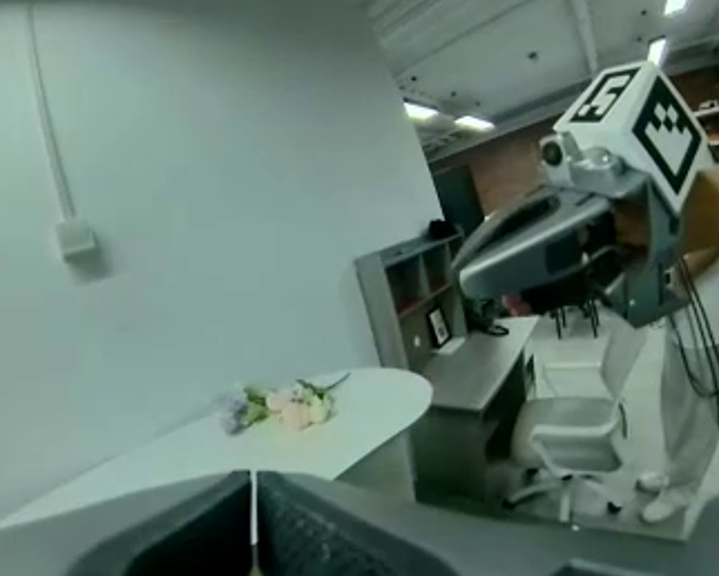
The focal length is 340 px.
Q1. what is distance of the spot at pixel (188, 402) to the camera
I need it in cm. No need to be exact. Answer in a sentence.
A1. The spot at pixel (188, 402) lies at roughly 84 centimeters from the camera.

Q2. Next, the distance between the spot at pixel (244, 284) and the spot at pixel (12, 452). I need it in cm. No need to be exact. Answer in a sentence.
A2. Taking depth into account, the spot at pixel (244, 284) and the spot at pixel (12, 452) are 81 centimeters apart.

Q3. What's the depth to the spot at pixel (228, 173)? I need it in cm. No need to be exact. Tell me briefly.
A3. The spot at pixel (228, 173) sits 104 centimeters from the camera.

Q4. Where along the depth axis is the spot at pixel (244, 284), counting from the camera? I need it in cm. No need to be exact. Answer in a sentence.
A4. Looking through the camera, the spot at pixel (244, 284) is about 103 centimeters away.

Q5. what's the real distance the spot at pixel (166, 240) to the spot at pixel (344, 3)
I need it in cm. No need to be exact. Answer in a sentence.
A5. A straight line from the spot at pixel (166, 240) to the spot at pixel (344, 3) would be 206 centimeters long.

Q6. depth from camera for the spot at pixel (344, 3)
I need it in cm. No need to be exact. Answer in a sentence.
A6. From the viewpoint of this photo, the spot at pixel (344, 3) is 188 centimeters away.

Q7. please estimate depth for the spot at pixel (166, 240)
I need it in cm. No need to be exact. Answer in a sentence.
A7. The spot at pixel (166, 240) is at a depth of 85 centimeters.

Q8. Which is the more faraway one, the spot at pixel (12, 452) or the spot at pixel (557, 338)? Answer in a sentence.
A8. As for the spot at pixel (12, 452) and the spot at pixel (557, 338), the farther away is the spot at pixel (557, 338).

